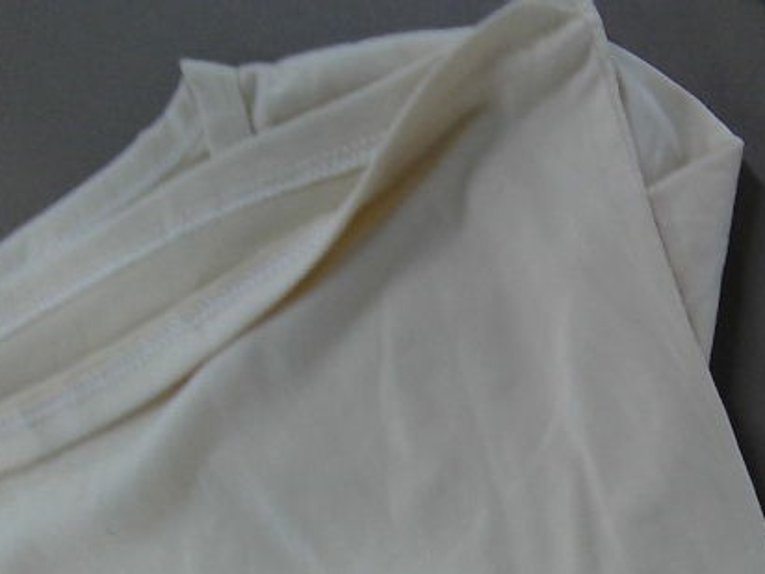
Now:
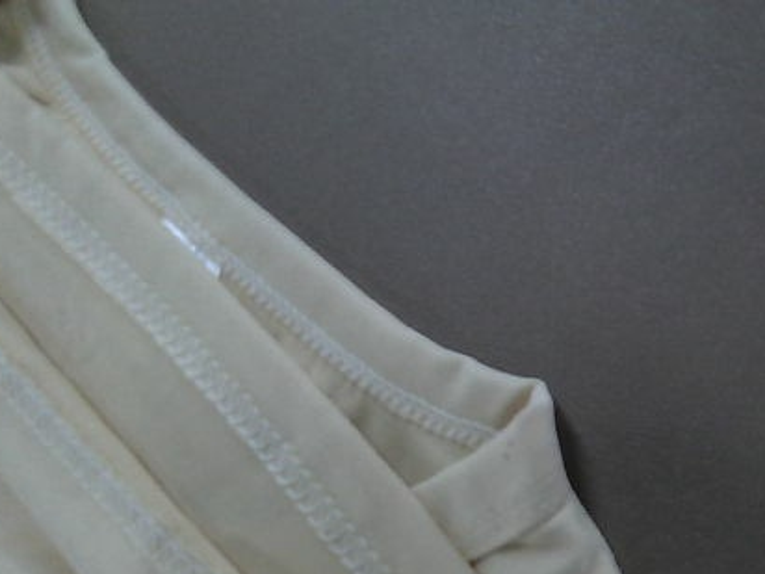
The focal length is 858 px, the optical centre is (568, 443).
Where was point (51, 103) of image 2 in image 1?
out of view
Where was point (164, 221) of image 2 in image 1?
out of view
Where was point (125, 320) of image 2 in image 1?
out of view
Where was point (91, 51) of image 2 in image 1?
out of view
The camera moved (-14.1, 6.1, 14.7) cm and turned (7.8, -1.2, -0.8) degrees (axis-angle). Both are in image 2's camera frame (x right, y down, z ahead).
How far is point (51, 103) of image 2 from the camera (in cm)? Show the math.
In image 1: out of view, so can't triangulate
Depth ≈ 19.7 cm
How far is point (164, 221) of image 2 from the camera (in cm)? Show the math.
In image 1: out of view, so can't triangulate
Depth ≈ 18.7 cm
